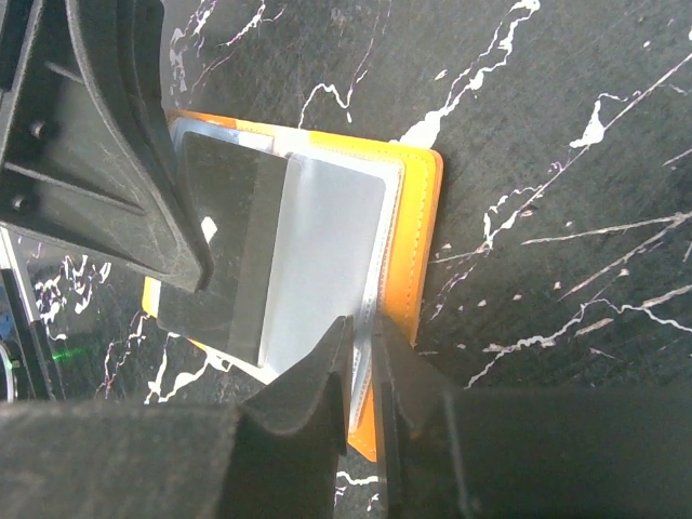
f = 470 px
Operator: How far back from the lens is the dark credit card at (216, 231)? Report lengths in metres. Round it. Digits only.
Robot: 0.20
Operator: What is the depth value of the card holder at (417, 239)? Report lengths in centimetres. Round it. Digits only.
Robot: 14
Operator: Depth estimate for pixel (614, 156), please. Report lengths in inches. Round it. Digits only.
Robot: 4
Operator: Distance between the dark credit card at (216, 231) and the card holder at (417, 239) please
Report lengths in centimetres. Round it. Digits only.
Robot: 10
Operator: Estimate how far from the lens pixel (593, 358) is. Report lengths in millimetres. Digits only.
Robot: 113
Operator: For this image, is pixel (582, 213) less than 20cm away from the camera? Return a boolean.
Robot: True
